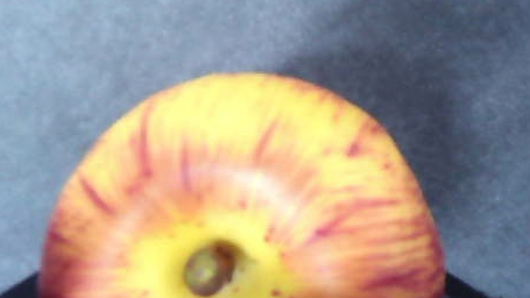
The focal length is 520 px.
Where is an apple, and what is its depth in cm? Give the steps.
Position in the image: (244, 240)
Opposite edges: (44, 253), (442, 253)
Size in pixels = 442 - 44 = 398 px
Real size ~ 6.9 cm
Distance = focal length * real size / size in pixels = 520 * 6.9 / 398 = 9.0 cm
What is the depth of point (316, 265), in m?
0.08
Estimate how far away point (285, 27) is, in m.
0.14
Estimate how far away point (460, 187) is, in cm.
13.6
